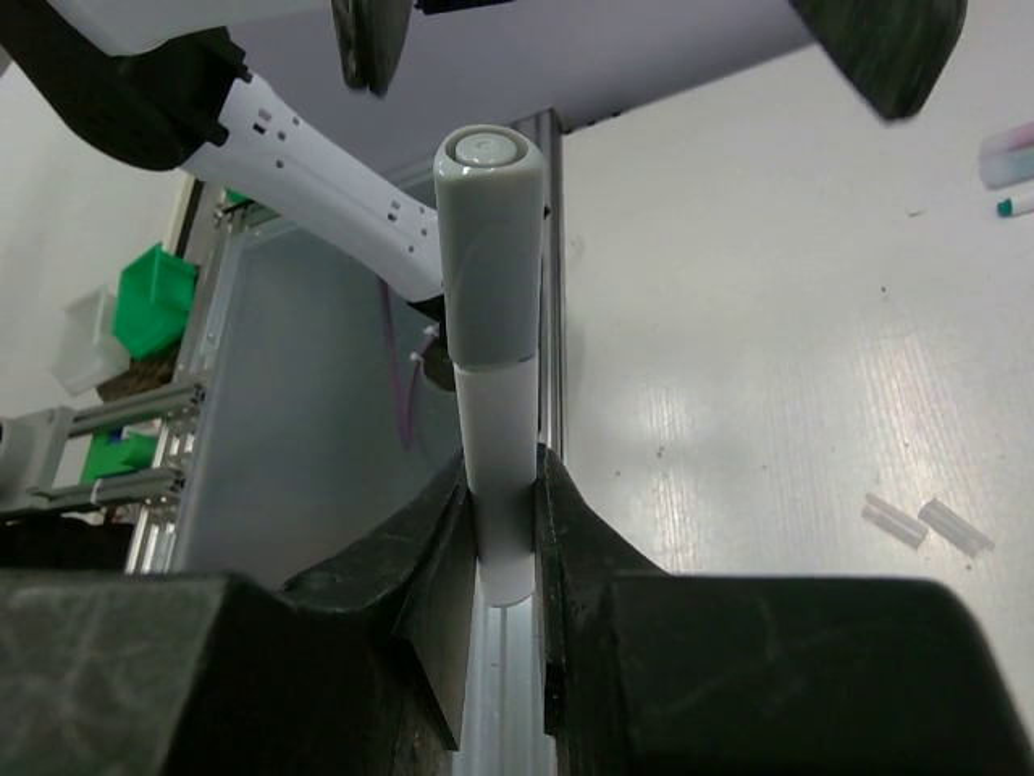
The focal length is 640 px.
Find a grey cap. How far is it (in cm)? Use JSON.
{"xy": [490, 170], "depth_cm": 6.7}
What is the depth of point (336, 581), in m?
0.073
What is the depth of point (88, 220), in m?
1.931
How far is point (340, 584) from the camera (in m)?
0.072
